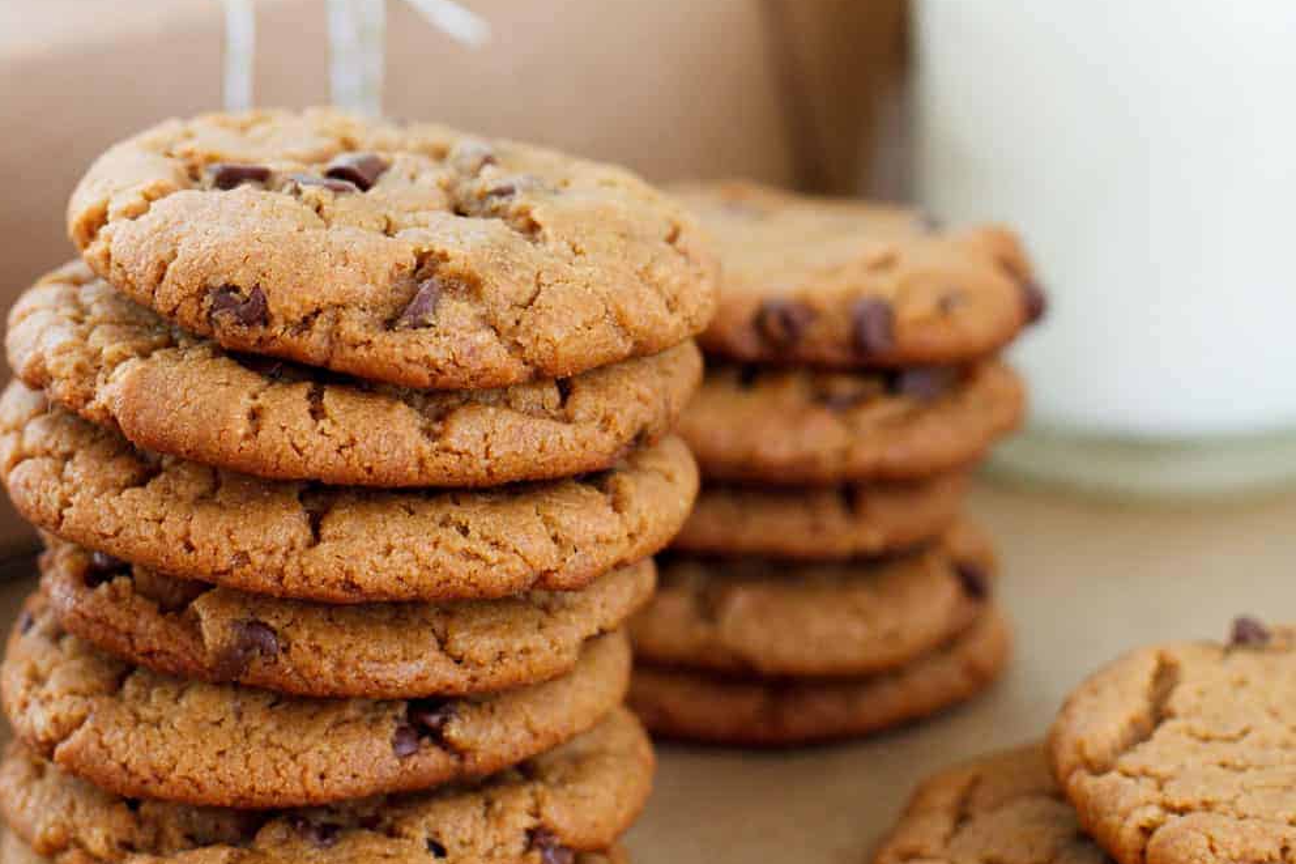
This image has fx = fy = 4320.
the golden brown cookie seen at (333,518) depth from viewpoint: 489 millimeters
physical length of the golden brown cookie seen at (333,518): 75 millimeters
